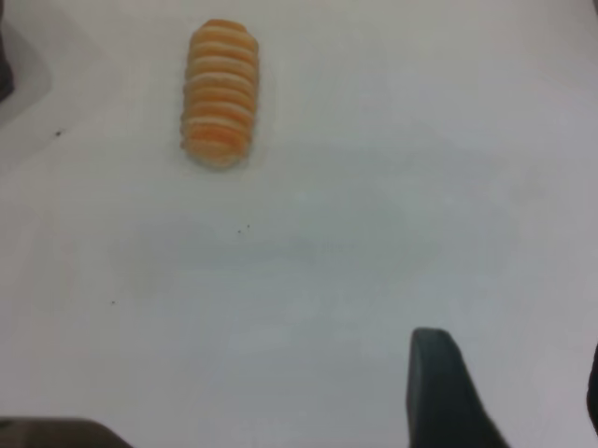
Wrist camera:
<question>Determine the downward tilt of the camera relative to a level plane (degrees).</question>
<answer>63</answer>
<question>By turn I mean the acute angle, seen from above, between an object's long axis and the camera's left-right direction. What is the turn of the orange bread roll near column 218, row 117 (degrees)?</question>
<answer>90</answer>
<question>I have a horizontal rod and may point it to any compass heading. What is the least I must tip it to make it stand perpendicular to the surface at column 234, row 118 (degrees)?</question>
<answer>62</answer>
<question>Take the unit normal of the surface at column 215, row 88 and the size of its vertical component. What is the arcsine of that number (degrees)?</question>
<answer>89</answer>
